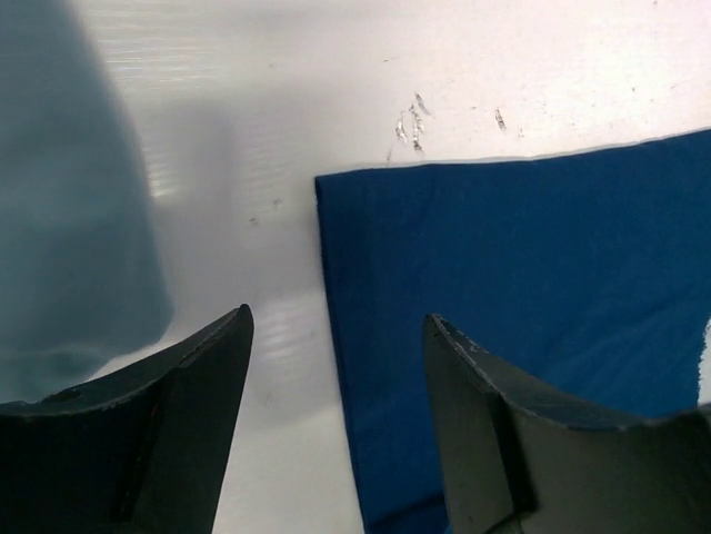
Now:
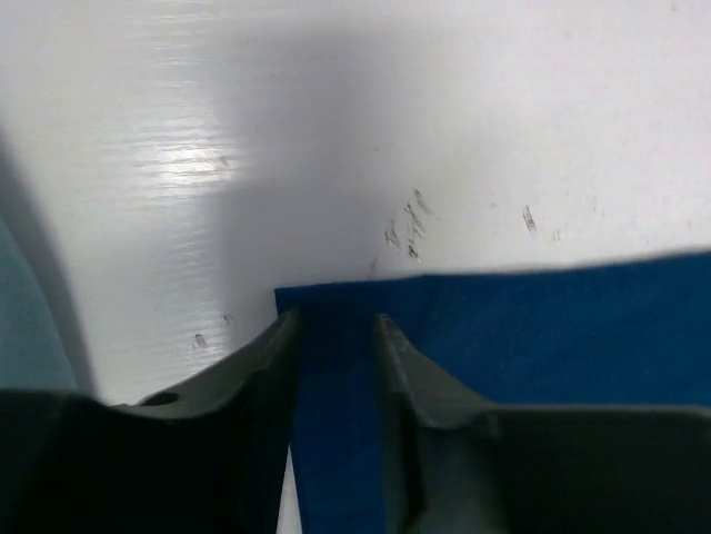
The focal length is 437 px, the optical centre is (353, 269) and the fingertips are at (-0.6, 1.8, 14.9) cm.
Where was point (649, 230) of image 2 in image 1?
[584, 130]
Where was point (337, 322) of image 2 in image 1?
[364, 205]
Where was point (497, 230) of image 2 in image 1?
[477, 128]
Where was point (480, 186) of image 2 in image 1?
[463, 92]
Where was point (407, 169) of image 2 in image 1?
[409, 77]
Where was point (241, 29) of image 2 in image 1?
out of view
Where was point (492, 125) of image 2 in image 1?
[468, 44]
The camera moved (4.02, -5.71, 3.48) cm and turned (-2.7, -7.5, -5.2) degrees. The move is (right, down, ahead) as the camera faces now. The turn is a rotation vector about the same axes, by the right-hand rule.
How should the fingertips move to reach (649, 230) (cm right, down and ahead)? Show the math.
Match in image 1: (584, 130)
Lens distortion: small
With the camera's turn undone = (584, 130) rotated by (2.7, 7.5, 5.2) degrees = (682, 120)
Disparity in y = 120 − 230 = -110 px
Pixels from centre = 120 − 269 = -149 px
Depth = (focal length × move down − pixels from centre × move ahead) ÷ disparity = (437 × (-5.71) − (-149) × 3.48) ÷ (-110) = (-2495.27 − (-518.52)) ÷ (-110) = -1976.75 ÷ (-110) = 18.0 cm
Right of the camera ≈ 12.4 cm
Down from the camera ≈ -1.6 cm
From the fingertips = (right, down, depth) − fingertips = (12.4, -1.6, 18.0) − (-0.6, 1.8, 14.9) = (13.0, -3.4, 3.1) cm
Between the fingers? no
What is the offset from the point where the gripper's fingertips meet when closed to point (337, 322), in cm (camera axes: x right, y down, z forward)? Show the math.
Match in image 1: (364, 205)
Lens distortion: small
With the camera's turn undone = (364, 205) rotated by (2.7, 7.5, 5.2) degrees = (429, 187)
Disparity in y = 187 − 322 = -135 px
Pixels from centre = 187 − 269 = -82 px
Depth = (focal length × move down − pixels from centre × move ahead) ÷ disparity = (437 × (-5.71) − (-82) × 3.48) ÷ (-135) = (-2495.27 − (-285.36)) ÷ (-135) = -2209.91 ÷ (-135) = 16.4 cm
Right of the camera = (x − centre x) × depth ÷ focal length = (337 − 353) × 16.4 ÷ 437 = -0.6 cm
Down from the camera = (y − centre y) × depth ÷ focal length = (322 − 269) × 16.4 ÷ 437 = 2.0 cm
From the fingertips = (right, down, depth) − fingertips = (-0.6, 2.0, 16.4) − (-0.6, 1.8, 14.9) = (0.0, 0.2, 1.5) cm
Between the fingers? maybe
